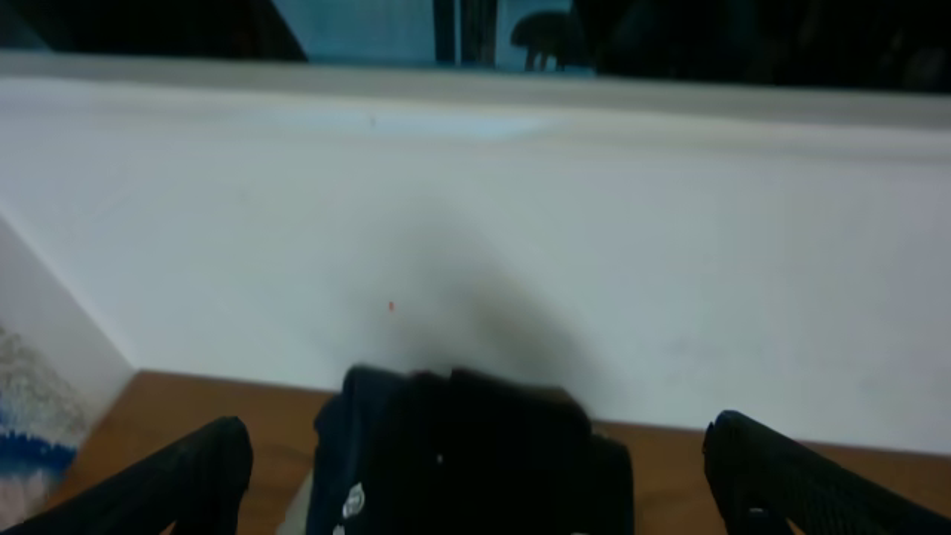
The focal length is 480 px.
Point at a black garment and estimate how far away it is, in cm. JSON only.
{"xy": [486, 461], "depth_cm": 39.7}
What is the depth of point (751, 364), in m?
0.468
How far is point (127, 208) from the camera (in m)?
0.427
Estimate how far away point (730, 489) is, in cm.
8.6
